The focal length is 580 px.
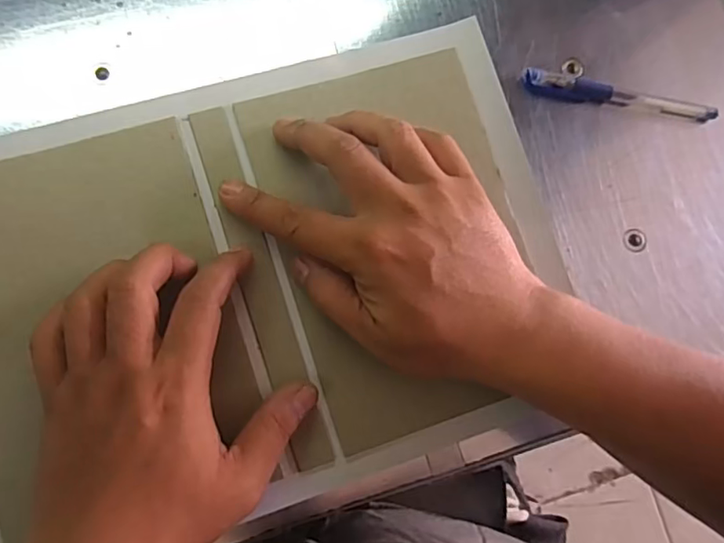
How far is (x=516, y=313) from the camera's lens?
0.966ft

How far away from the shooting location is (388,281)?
0.936ft

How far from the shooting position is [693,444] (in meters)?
0.288

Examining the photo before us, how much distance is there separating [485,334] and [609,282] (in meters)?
0.173

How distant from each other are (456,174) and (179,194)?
15.5 cm

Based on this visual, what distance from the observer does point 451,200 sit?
30.1 cm

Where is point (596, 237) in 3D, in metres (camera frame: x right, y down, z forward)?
(0.165, -0.024, 0.425)

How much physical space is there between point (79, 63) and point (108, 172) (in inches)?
4.26

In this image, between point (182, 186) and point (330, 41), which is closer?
point (182, 186)

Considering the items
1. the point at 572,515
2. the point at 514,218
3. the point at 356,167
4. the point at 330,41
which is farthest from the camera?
the point at 572,515

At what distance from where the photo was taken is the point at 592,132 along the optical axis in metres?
0.436

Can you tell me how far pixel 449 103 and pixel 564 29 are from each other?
14.7 cm

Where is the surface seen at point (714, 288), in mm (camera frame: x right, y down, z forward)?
(250, 12, 433)

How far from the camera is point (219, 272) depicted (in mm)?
292

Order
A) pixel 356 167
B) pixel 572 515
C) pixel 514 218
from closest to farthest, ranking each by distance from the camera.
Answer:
1. pixel 356 167
2. pixel 514 218
3. pixel 572 515

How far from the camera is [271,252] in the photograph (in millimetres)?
327

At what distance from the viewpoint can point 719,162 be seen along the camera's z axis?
17.76 inches

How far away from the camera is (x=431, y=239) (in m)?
0.290

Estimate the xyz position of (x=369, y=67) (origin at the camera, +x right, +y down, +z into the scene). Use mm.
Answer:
(4, -124, 352)

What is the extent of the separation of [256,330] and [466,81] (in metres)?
0.198

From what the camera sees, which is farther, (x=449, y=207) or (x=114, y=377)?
(x=449, y=207)

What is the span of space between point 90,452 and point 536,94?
0.370 m

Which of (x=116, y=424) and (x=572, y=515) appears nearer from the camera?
(x=116, y=424)
